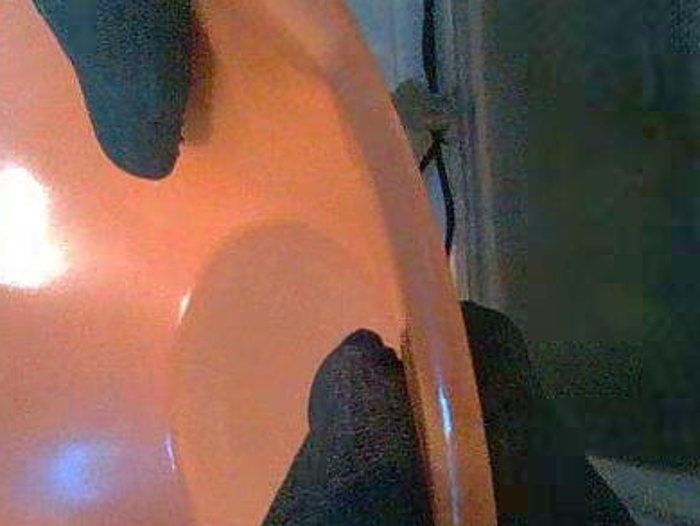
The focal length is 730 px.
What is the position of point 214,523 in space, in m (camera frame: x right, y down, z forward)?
(-0.038, 0.074, 0.199)

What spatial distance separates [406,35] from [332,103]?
54.7cm

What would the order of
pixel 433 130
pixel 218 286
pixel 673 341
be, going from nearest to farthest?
pixel 218 286, pixel 673 341, pixel 433 130

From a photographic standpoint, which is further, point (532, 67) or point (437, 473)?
point (532, 67)

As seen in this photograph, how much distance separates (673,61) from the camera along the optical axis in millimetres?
493

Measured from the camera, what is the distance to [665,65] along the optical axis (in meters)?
0.493

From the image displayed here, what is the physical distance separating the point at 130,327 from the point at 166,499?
0.170 feet

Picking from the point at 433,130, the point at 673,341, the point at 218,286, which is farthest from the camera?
the point at 433,130

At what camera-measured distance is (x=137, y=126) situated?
13.4cm

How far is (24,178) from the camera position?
8.01 inches

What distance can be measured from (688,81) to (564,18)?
9.3cm

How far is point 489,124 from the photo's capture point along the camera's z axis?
491 mm

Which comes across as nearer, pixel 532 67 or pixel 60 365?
pixel 60 365

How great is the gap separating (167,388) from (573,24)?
0.406 m

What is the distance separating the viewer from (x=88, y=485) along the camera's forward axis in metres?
0.214

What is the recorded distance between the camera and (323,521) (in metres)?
0.061

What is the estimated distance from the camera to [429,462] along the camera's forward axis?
64 mm

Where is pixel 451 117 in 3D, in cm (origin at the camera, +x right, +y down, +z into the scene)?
(7.3, -10.4, 53.0)

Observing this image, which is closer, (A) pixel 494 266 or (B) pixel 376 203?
(B) pixel 376 203

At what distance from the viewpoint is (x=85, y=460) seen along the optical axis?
8.48 inches

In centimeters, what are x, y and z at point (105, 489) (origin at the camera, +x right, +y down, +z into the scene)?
(-7.4, 6.8, 21.3)

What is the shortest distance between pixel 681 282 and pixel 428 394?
0.440 metres

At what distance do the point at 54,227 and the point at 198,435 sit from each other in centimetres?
7.2
